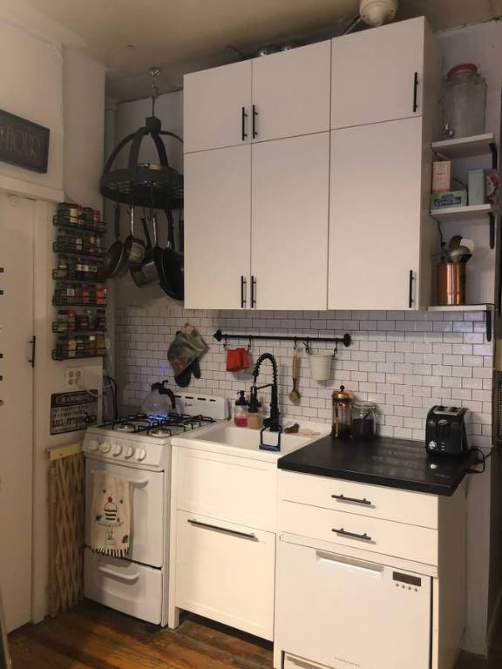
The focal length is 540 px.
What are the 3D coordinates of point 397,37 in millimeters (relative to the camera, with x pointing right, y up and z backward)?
(600, 1213, -2223)

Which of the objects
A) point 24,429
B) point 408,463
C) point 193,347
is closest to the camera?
point 408,463

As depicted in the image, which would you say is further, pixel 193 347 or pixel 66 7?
pixel 193 347

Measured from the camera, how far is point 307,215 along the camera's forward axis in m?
2.45

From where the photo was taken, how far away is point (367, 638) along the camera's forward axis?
2.04 metres

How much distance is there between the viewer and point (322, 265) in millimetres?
2420

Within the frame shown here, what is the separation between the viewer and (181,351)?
10.4 ft

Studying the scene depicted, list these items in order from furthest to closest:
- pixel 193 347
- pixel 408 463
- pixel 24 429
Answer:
pixel 193 347 > pixel 24 429 > pixel 408 463

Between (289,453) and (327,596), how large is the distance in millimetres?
562

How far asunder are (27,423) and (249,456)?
1116 mm

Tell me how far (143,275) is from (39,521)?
1392mm

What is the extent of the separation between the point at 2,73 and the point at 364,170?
1.68m

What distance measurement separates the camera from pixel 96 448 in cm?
277

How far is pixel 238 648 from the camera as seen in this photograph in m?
2.46

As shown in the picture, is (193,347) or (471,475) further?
(193,347)

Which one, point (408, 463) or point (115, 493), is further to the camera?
point (115, 493)

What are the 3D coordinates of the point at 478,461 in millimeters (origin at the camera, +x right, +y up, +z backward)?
(980, -548, -2348)

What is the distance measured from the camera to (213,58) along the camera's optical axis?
2.90m

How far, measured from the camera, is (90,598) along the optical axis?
9.33ft

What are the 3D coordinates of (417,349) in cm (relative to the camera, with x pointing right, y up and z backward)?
(78, -7, -254)

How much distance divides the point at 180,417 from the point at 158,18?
200 centimetres

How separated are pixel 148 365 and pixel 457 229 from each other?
1.92 metres

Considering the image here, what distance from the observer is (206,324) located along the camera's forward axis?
3131 mm
